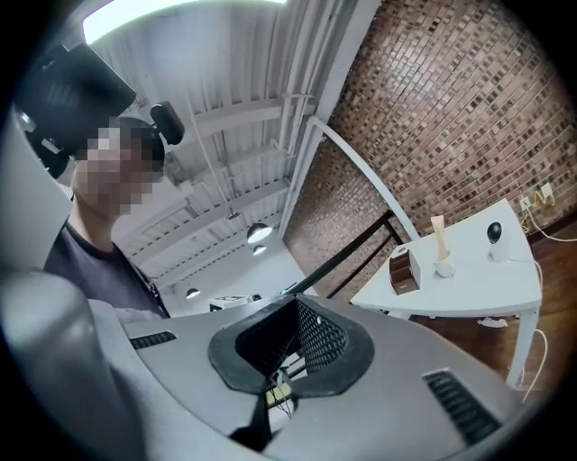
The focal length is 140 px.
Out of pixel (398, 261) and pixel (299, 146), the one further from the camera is pixel (299, 146).
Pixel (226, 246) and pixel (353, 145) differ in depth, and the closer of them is pixel (353, 145).
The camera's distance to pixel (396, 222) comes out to 1.45 m.
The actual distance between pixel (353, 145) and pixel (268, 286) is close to 4.91 m.
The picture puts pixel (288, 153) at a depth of 2.06 m.
